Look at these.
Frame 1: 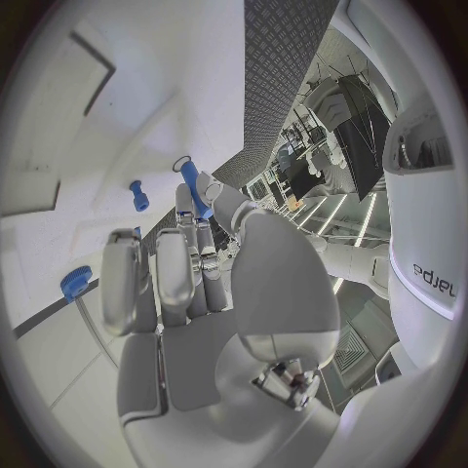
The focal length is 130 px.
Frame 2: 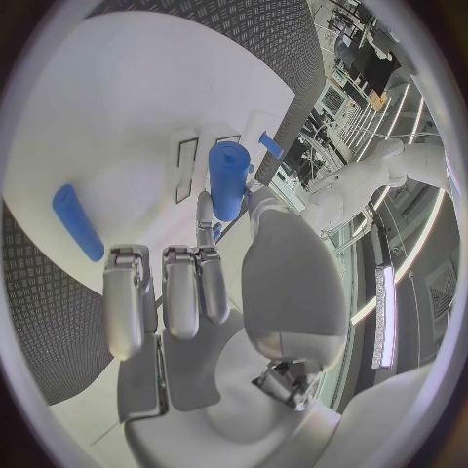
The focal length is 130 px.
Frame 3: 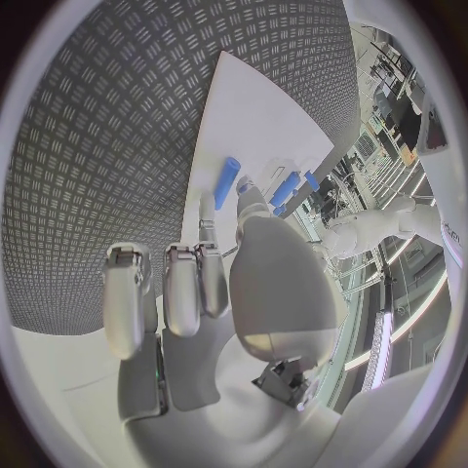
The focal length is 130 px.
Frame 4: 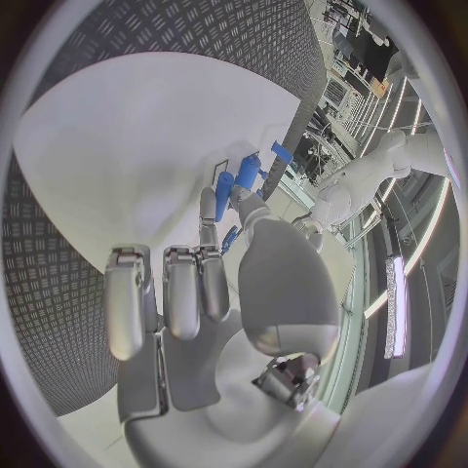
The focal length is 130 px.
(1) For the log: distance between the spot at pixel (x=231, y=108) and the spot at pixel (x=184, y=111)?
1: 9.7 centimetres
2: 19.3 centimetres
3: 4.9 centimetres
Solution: 3
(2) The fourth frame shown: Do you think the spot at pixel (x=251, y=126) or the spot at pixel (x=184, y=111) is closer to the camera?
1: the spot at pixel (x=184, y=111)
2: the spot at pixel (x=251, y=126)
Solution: 1
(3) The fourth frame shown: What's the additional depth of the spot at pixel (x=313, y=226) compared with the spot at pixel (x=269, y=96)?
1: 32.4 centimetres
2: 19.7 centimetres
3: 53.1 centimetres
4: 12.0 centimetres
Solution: 2
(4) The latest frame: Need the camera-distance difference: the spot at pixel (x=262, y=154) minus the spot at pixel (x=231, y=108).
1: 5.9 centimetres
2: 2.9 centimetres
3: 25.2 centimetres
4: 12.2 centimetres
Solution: 4
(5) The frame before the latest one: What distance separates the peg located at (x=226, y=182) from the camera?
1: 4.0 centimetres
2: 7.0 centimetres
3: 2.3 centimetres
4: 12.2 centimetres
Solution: 4
